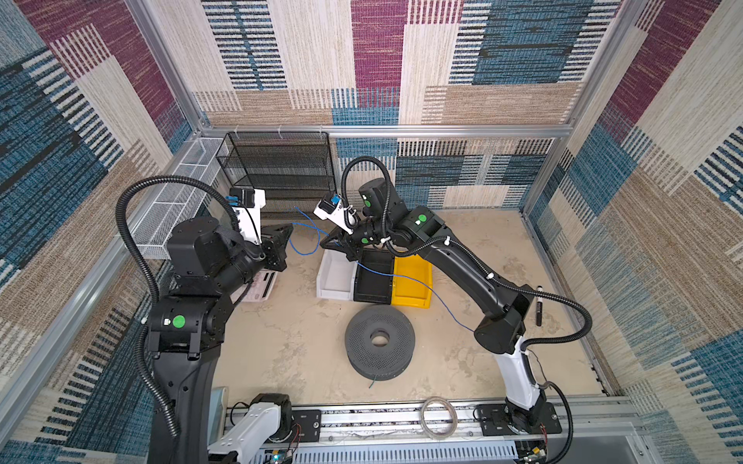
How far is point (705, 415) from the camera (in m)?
0.601
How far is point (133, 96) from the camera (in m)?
0.705
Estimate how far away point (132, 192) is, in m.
0.359
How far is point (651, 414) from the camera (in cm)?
72.6
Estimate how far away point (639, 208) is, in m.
0.738
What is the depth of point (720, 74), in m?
0.562
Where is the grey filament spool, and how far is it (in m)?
(370, 361), 0.784 m
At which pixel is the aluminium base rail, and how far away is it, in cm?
(431, 434), 71.2 cm
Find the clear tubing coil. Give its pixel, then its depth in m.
(433, 435), 0.708 m
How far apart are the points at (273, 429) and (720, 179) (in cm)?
101.9
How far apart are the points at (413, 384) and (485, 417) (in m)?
0.194
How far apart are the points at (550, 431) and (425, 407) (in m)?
0.313
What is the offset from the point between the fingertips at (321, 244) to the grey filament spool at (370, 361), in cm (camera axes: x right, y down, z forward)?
11.5, 31.4, 8.6
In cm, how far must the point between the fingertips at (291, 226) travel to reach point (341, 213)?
10.4
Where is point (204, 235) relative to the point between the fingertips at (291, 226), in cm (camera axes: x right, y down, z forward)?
-5.4, 2.2, -20.4
